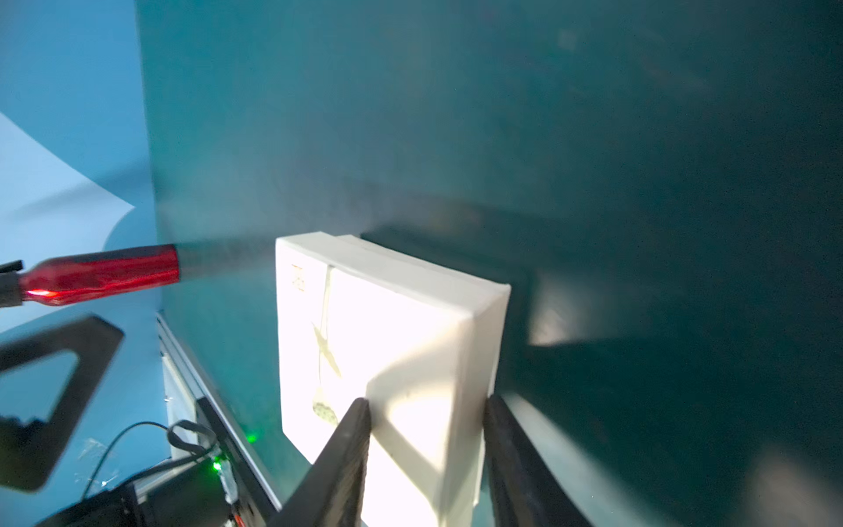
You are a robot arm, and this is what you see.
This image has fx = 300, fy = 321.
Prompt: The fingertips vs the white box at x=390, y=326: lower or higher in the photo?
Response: Lower.

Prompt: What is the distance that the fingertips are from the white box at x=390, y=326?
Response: 0.035 metres.

